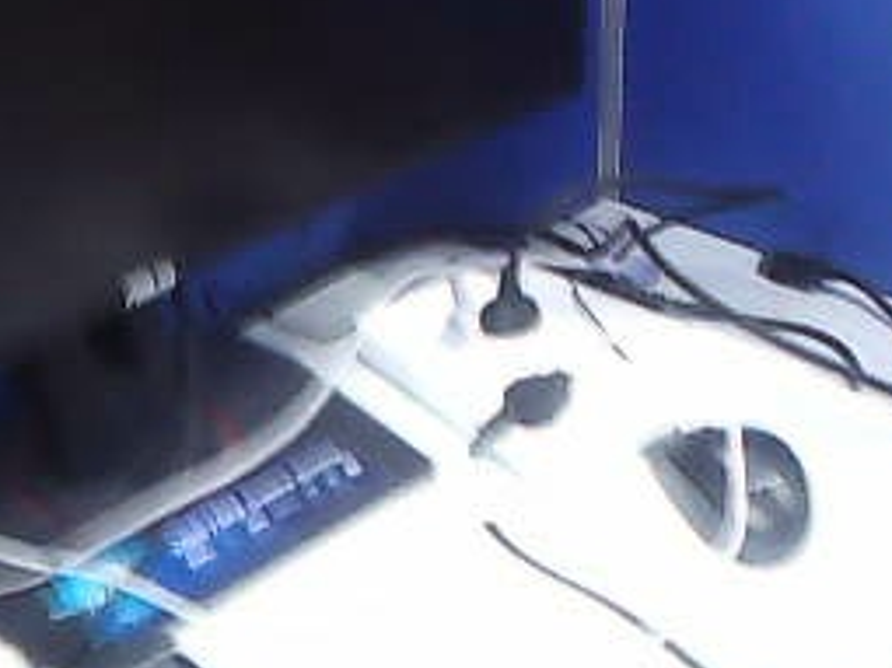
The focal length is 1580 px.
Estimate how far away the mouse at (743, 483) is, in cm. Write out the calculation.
True size ≈ 6.1 cm
Edges: (688, 520), (793, 450)
Apparent size = √((793 - 688)² + (520 - 450)²) = 126 px
Depth = focal length × true size / apparent size = 1580 × 6.1 / 126 = 76.5 cm
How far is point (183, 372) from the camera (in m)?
0.858
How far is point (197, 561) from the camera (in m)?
0.783
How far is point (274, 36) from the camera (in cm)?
74.6
